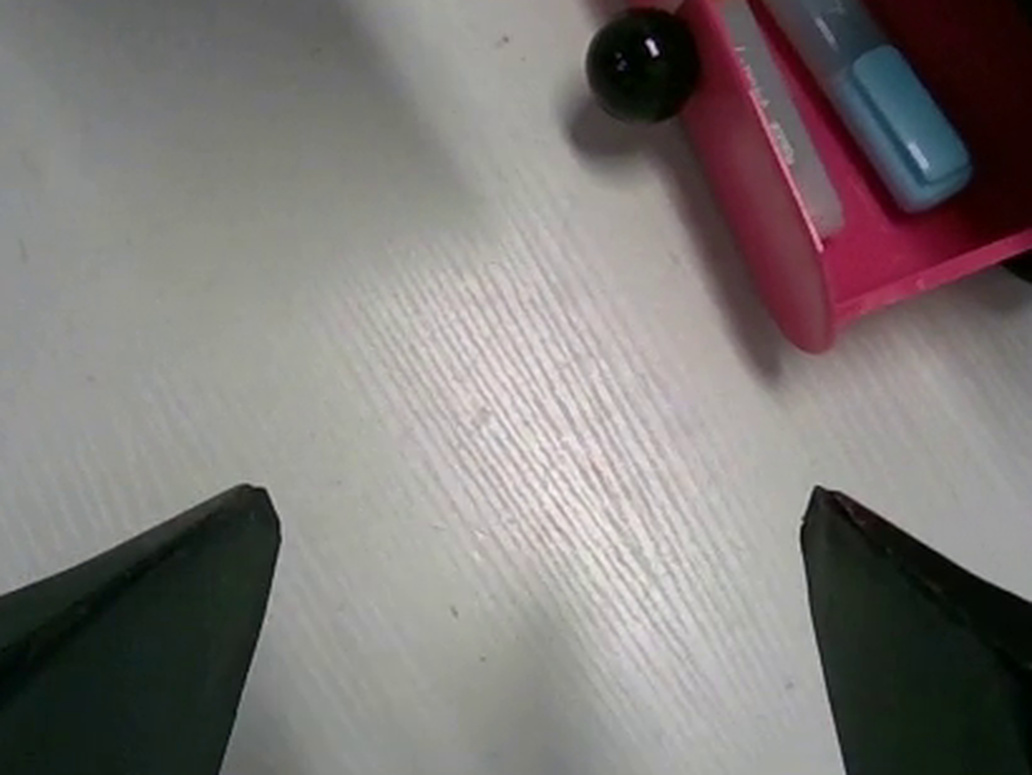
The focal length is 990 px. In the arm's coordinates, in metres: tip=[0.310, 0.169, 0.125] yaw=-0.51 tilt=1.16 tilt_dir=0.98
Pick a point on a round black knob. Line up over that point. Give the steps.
Round black knob: pixel (643, 69)
Where the gripper would land: (480, 579)
Gap right in the picture ≈ 0.035 m
Gap up in the picture ≈ 0.128 m
Picture right, in the arm's axes = (cos(yaw), sin(yaw)) = (cos(-0.51), sin(-0.51)) = (0.873, -0.488)
Picture up, in the arm's axes = (-sin(yaw), cos(yaw)) = (0.488, 0.873)
Move = gap right × picture right + gap up × picture up = 0.035 × (0.873, -0.488) + 0.128 × (0.488, 0.873) = (0.093, 0.095) m
Goal = tip + move = (0.310, 0.169) + (0.093, 0.095) = (0.403, 0.264) m
Distance to move = √(0.093² + 0.095²) = 0.133 m
Already lined up (within 0.02 m)? 0.133 ≥ 0.02, so no
